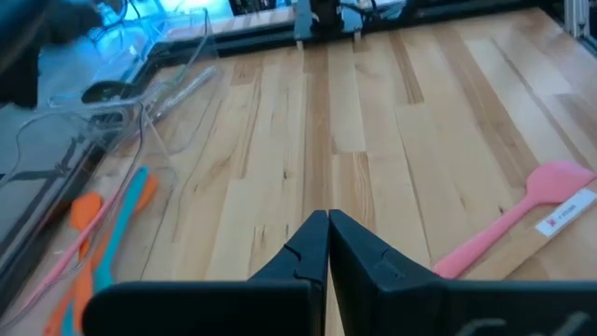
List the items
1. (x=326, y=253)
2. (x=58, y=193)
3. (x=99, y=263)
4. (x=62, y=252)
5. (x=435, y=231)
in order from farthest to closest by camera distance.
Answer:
(x=58, y=193), (x=62, y=252), (x=99, y=263), (x=435, y=231), (x=326, y=253)

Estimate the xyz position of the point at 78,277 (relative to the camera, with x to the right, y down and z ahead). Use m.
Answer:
(-0.235, 0.113, 0.317)

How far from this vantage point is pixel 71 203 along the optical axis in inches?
16.20

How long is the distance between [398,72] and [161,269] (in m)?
0.422

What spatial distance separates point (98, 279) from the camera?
31.3 centimetres

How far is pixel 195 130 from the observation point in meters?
0.468

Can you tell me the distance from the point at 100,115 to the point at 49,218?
0.512ft

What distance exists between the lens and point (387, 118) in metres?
0.405

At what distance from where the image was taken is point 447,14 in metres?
0.529

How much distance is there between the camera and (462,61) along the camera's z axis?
45.5 centimetres

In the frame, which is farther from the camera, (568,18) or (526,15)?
(526,15)

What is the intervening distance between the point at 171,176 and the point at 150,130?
0.408 feet

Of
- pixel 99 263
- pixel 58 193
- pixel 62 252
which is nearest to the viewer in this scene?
pixel 99 263

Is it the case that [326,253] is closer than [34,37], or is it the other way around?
[326,253]

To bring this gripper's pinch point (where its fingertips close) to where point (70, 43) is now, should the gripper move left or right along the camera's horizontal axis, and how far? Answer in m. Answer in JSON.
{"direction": "left", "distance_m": 0.179}

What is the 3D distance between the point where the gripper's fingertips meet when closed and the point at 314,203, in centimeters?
23.1

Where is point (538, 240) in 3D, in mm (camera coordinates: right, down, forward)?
(212, 62, 267)

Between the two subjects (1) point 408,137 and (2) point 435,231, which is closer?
(2) point 435,231

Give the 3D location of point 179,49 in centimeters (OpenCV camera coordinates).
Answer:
(-25.2, -25.4, 62.6)

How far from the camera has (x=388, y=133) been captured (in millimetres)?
388

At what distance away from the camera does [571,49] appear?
42.4 centimetres

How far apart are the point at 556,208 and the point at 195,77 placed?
0.563 meters

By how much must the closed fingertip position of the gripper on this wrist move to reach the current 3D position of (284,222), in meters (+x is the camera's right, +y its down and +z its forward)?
(-0.027, 0.037, 0.221)

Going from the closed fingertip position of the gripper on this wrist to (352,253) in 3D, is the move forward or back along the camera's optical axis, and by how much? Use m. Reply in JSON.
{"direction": "back", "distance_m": 0.037}

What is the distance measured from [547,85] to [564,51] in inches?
3.39

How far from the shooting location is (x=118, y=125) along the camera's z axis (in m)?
0.380

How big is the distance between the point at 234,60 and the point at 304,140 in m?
0.288
